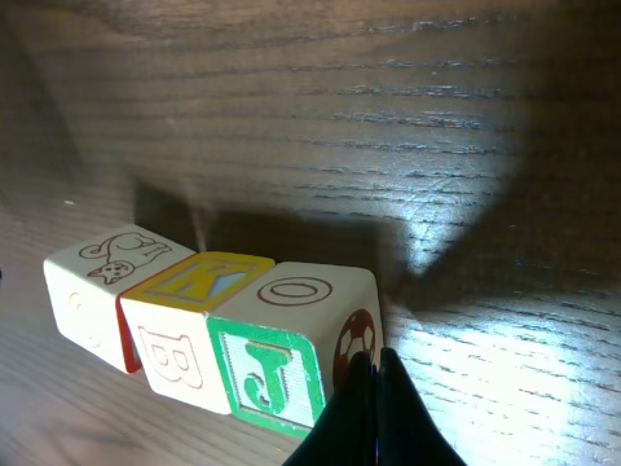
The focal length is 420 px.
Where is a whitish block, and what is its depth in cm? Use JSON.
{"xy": [291, 328], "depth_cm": 8.4}
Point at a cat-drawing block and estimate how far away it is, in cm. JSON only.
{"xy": [100, 267], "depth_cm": 11.6}
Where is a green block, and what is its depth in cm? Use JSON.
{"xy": [265, 356], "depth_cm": 8.8}
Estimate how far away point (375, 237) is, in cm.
10.1
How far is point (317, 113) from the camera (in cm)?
9.6
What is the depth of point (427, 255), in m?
0.097
